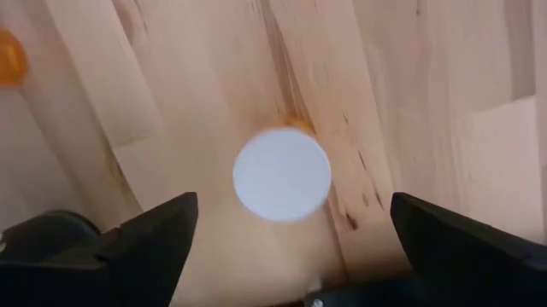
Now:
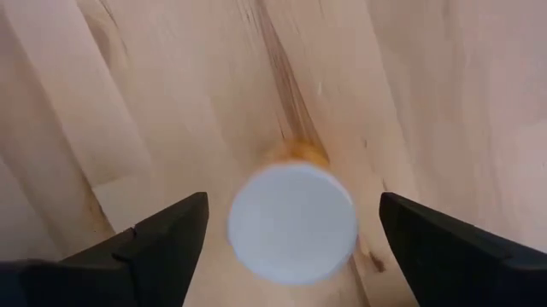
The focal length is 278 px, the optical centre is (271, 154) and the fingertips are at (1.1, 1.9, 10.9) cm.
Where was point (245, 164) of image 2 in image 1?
[245, 131]
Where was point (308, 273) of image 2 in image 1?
[293, 209]
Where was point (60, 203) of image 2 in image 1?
[83, 162]
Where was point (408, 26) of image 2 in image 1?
[387, 23]
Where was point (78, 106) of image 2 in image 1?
[102, 77]
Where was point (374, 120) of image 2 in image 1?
[355, 101]
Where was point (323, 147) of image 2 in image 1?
[311, 121]
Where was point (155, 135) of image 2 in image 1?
[168, 102]
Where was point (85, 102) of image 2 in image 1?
[109, 74]
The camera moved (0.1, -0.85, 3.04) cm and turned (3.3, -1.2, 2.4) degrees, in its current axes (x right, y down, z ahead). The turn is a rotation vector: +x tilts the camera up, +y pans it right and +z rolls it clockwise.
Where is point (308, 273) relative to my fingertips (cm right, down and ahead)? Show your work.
In image 1: (293, 209)
Lens distortion: small
Without the rotation = (293, 209) rotated by (-3.3, 1.2, -2.4) degrees = (302, 225)
Shift in y = 225 − 273 = -48 px
Pixels from centre = 225 − 154 = 71 px
Depth = (focal length × move down − pixels from centre × move ahead) / shift = (278 × (-0.85) − 71 × 3.04) / (-48) = (-236.3 − 215.84) / (-48) = -452.14 / (-48) = 9.4 cm
Right of the camera = (x − centre x) × depth / focal length = (308 − 271) × 9.4 / 278 = 1.3 cm
Down from the camera = (y − centre y) × depth / focal length = (273 − 154) × 9.4 / 278 = 4.0 cm
From the fingertips = (right, down, depth) − fingertips = (1.3, 4.0, 9.4) − (1.1, 1.9, 10.9) = (0.2, 2.1, -1.5) cm
Would closing now pinch that exact spot? maybe
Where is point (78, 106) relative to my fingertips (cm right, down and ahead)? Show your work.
In image 1: (102, 77)
Lens distortion: small
Without the rotation = (102, 77) rotated by (-3.3, 1.2, -2.4) degrees = (109, 102)
Shift in x = 109 − 78 = 31 px
Pixels from centre = 109 − 271 = -162 px
Depth = (focal length × move right − pixels from centre × move ahead) / shift = (278 × 0.1 − (-162) × 3.04) / 31 = (27.8 − (-492.48)) / 31 = 520.28 / 31 = 16.8 cm
Right of the camera ≈ -11.8 cm
Down from the camera ≈ -3.0 cm
From the fingertips = (right, down, depth) − fingertips = (-11.8, -3.0, 16.8) − (1.1, 1.9, 10.9) = (-12.9, -4.9, 5.9) cm
Would closing now pinch that exact spot? no
